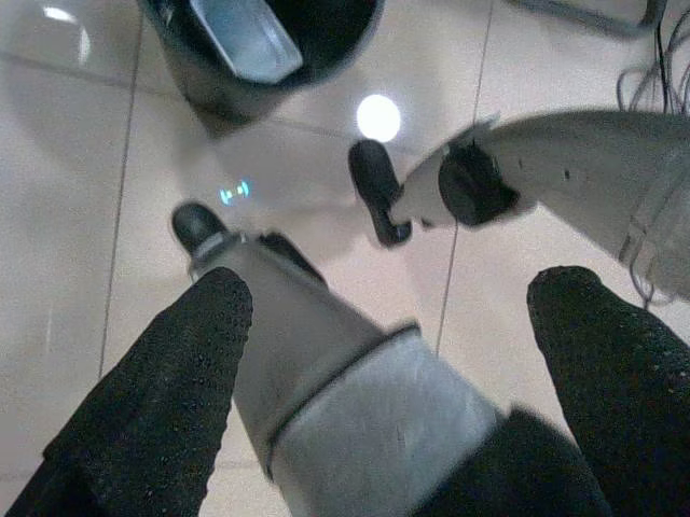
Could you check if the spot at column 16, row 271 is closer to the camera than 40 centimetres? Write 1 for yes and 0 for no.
0
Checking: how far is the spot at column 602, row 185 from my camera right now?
around 26.4 centimetres
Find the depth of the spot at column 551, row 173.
around 30.8 centimetres
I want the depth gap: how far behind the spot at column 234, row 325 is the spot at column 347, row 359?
around 6.2 centimetres
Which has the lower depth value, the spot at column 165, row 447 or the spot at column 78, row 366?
the spot at column 165, row 447
